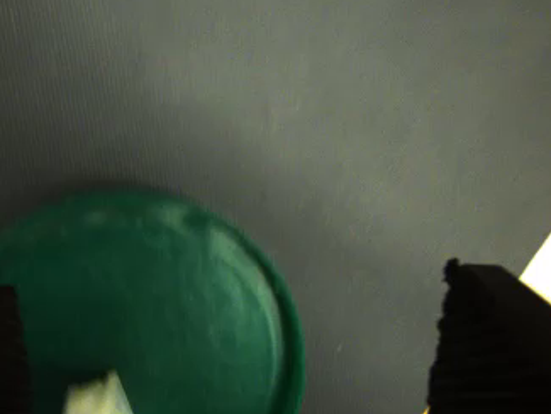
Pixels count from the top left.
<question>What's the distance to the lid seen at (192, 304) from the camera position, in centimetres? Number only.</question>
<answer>21.1</answer>
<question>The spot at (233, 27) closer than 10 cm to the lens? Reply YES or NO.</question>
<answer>NO</answer>
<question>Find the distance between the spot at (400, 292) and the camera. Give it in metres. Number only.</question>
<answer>0.224</answer>
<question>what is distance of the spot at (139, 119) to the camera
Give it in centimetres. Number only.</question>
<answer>20.5</answer>
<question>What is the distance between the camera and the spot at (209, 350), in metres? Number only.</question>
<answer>0.214</answer>
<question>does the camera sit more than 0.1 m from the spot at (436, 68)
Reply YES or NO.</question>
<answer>YES</answer>
